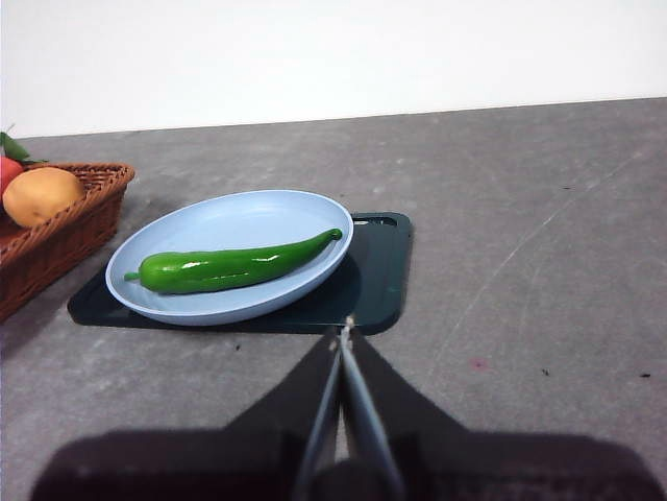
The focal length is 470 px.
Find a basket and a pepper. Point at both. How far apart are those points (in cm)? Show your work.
Basket: pixel (38, 255), depth ≈ 38.5 cm
Pepper: pixel (200, 270), depth ≈ 35.4 cm
Gap in the image plane ≈ 14.2 cm
Depth gap = 38.5 − 35.4 = 3.1 cm
Distance = √(gap in the image plane² + depth gap²) = √(14.2² + 3.1²) = 14.5 cm
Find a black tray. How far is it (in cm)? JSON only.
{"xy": [365, 287], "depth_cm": 35.9}
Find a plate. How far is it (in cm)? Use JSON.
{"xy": [248, 219], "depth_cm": 46.0}
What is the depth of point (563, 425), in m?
0.243
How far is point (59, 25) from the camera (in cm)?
76.2
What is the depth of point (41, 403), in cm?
30.1
